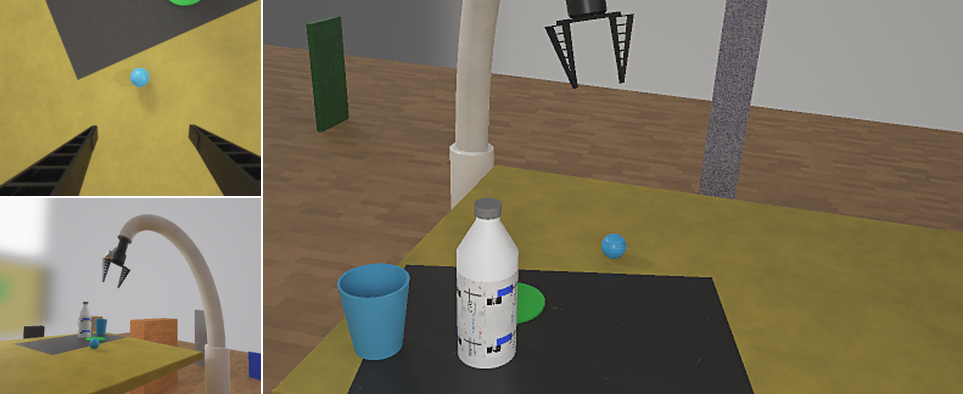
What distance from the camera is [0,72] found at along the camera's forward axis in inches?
19.52

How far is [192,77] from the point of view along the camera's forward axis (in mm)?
372

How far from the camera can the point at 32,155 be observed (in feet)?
1.69

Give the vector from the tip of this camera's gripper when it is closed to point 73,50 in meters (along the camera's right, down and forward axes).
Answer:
(-0.146, -0.139, 0.291)

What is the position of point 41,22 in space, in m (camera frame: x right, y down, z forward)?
(-0.216, -0.183, 0.439)

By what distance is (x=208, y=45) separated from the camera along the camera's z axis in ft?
1.16

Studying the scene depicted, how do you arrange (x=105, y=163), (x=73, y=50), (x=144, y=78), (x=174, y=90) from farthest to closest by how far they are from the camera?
(x=105, y=163) > (x=73, y=50) > (x=174, y=90) > (x=144, y=78)

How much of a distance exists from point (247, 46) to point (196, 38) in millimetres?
94

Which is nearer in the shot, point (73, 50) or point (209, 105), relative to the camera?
point (209, 105)

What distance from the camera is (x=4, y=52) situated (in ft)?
1.58

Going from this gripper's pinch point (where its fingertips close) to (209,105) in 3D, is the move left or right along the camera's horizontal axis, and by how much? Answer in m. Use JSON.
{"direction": "right", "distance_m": 0.153}

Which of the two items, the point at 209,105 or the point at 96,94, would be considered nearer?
the point at 209,105

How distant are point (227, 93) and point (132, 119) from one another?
0.21m

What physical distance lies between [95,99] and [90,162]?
0.558 ft

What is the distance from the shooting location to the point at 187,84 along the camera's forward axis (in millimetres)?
377

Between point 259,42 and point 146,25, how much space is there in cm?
21.6

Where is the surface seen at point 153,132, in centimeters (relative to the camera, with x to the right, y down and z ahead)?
(5.3, 7.9, 41.3)

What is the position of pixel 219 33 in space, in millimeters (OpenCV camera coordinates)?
(171, -123, 346)

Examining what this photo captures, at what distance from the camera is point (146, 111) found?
40.8cm

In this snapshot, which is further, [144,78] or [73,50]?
[73,50]

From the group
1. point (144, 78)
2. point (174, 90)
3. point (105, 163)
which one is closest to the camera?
point (144, 78)

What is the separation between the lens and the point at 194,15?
352mm

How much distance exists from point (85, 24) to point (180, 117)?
29.8 cm

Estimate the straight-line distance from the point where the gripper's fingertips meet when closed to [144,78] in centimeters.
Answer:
23.3

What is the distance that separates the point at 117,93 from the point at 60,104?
16.0cm

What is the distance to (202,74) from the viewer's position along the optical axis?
0.37 m

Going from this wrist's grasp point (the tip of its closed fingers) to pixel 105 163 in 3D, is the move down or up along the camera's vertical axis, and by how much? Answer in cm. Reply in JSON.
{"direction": "down", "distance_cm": 14.0}
